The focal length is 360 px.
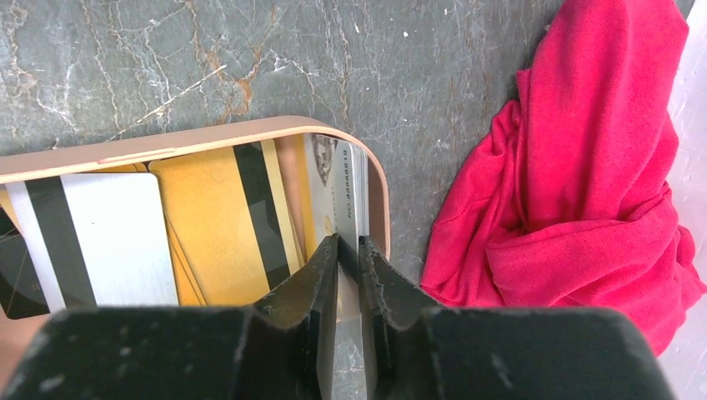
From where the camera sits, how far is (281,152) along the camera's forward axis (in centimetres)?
17.5

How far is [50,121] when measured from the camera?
14.8 cm

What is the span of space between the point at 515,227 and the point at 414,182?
0.240ft

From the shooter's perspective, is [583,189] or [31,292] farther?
[583,189]

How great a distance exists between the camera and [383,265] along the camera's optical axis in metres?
0.11

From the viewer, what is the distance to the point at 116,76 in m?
0.15

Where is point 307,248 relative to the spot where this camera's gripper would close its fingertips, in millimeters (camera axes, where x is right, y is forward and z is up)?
(-23, 51, -10)

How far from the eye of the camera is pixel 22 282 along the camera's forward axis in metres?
0.15

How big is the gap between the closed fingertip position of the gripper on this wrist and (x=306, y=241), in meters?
0.05

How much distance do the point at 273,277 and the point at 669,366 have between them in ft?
1.02

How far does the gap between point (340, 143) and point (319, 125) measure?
0.058 feet

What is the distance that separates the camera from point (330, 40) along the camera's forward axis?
17.5 centimetres

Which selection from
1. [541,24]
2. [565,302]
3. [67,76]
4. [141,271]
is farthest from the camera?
[541,24]

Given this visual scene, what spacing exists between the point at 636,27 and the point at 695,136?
0.525 feet

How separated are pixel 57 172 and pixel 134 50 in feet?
0.21

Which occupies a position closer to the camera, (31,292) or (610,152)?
(31,292)

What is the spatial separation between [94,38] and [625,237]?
0.25 m

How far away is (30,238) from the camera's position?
148mm

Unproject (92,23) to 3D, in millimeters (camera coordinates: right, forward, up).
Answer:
(-103, 142, 70)

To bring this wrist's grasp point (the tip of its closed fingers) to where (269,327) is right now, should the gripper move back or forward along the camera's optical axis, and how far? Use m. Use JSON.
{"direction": "back", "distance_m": 0.109}

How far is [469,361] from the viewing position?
0.03 m

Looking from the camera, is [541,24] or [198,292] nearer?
[198,292]

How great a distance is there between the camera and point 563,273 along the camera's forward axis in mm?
179

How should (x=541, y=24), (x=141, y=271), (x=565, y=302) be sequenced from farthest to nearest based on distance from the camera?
(x=541, y=24) → (x=565, y=302) → (x=141, y=271)

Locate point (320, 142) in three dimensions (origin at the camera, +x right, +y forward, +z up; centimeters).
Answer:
(-1.3, 15.4, 2.5)

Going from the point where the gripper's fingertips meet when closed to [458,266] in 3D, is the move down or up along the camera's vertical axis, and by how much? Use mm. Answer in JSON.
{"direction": "down", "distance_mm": 26}

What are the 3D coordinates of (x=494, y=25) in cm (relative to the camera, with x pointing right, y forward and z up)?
(8.1, 20.3, 10.0)
